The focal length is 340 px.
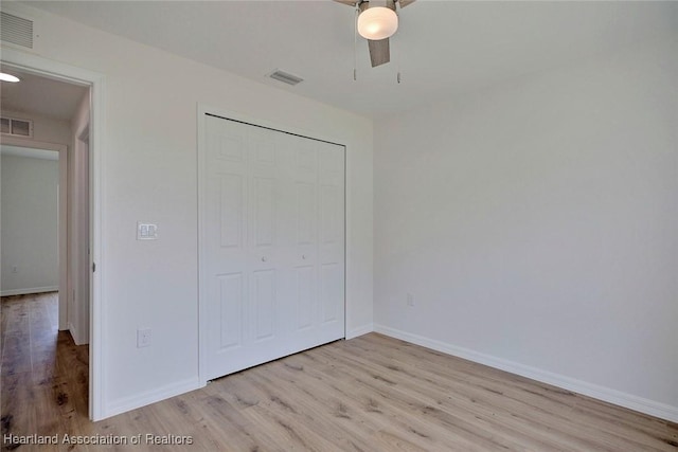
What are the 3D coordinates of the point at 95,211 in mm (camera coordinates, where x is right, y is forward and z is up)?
(-1528, 2111, 93)

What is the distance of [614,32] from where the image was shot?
213cm

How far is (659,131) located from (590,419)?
1896 mm

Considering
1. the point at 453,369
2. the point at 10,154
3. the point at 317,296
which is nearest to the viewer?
the point at 453,369

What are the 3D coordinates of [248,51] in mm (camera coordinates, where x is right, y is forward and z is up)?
(-639, 2369, 1233)

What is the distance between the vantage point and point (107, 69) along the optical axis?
218cm

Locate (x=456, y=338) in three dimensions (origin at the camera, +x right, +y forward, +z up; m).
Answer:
(1.11, 3.19, -1.07)

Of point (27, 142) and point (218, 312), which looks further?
point (27, 142)

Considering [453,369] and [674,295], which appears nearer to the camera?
[674,295]

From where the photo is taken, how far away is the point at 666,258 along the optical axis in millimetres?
2141

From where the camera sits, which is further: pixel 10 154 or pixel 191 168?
pixel 10 154

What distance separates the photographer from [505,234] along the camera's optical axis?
2.87m

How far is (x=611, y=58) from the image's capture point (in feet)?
7.70

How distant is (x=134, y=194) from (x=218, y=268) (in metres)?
0.81

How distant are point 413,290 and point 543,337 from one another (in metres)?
1.23

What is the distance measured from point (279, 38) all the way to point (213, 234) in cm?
150

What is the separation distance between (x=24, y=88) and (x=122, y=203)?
5.35ft

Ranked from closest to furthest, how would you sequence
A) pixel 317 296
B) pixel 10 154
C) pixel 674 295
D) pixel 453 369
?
1. pixel 674 295
2. pixel 453 369
3. pixel 317 296
4. pixel 10 154

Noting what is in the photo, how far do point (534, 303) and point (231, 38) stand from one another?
2.98 m

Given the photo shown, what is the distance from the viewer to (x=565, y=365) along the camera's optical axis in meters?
2.54

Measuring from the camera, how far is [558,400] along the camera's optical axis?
2.36m

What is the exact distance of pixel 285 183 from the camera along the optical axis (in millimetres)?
3137

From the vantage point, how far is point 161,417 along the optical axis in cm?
214
